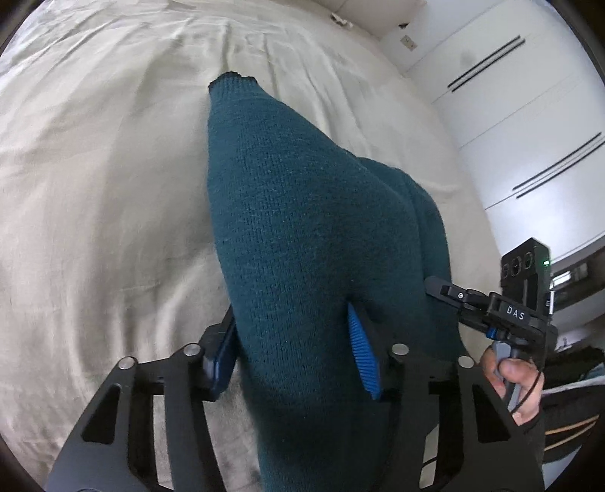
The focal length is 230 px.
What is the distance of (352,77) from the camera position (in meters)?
0.402

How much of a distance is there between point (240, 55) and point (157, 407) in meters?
0.370

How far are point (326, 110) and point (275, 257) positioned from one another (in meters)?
0.259

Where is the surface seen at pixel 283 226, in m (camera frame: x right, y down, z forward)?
(-0.005, -0.008, 0.102)

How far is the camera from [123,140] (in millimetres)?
120

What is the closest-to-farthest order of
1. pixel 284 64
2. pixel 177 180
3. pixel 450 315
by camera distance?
pixel 177 180 < pixel 450 315 < pixel 284 64

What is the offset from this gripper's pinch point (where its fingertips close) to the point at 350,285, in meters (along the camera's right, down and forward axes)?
(0.029, -0.013, -0.014)

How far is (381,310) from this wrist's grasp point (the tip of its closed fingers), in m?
0.053

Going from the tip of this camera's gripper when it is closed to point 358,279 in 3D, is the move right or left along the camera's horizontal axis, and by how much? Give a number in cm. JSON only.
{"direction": "right", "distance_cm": 3.4}

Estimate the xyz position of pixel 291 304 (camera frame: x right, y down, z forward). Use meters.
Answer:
(-0.002, 0.025, 0.095)

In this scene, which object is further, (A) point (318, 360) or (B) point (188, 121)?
(B) point (188, 121)

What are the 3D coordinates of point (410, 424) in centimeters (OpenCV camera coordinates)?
(3.0, 4.7, 4.1)

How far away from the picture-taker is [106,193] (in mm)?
104

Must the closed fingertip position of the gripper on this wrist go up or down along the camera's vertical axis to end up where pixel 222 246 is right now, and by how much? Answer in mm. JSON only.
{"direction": "up", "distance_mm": 33}

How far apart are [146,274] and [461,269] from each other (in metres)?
0.439

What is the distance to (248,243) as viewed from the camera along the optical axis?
0.100m

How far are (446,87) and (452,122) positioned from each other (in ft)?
1.127

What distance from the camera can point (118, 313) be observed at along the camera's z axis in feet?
0.298

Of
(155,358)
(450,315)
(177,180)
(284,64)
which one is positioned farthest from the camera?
(284,64)

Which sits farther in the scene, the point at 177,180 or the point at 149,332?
the point at 177,180

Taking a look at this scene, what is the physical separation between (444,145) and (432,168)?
13.93 inches

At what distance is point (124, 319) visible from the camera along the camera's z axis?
0.092 m

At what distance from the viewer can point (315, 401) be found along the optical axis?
0.286 feet

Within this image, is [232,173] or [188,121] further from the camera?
[188,121]

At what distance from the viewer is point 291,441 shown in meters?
0.078

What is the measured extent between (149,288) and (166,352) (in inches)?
1.38

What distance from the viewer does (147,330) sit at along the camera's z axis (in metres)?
0.097
